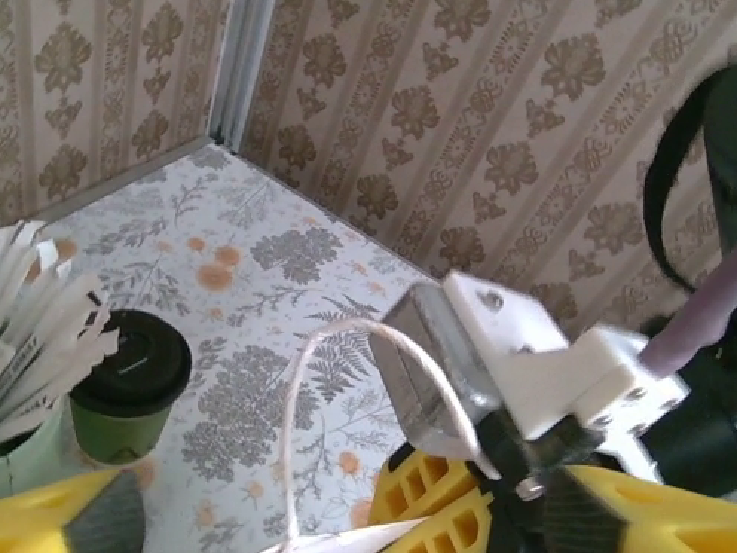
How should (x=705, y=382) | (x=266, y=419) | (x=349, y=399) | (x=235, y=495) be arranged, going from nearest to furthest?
(x=705, y=382) → (x=235, y=495) → (x=266, y=419) → (x=349, y=399)

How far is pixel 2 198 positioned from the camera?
0.577m

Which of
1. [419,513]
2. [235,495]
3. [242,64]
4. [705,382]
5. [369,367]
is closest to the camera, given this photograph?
[705,382]

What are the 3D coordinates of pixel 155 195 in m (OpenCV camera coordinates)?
(-0.263, -0.100, 0.698)

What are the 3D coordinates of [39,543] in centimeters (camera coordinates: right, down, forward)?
(-3.9, 3.2, 6.5)

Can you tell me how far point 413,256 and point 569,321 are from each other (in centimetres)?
23.2

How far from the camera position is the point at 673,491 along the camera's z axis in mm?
81

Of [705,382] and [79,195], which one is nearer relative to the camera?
[705,382]

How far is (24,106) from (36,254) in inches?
12.88

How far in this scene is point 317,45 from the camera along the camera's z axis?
76.2 cm

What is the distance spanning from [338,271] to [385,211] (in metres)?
0.164

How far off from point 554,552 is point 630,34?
0.633 metres

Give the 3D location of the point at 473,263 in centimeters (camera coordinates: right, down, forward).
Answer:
(14.5, -1.7, 81.9)

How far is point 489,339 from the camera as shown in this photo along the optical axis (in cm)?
14.3

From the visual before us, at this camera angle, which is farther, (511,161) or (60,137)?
(511,161)

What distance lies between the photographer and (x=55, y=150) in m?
0.609

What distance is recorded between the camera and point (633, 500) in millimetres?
80

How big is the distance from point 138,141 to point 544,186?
51.6 centimetres

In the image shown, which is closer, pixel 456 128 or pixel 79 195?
pixel 79 195

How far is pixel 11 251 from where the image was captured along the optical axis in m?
0.302

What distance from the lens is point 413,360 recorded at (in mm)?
147

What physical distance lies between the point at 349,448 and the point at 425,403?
42.4 cm

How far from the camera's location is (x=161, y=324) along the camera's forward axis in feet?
1.360
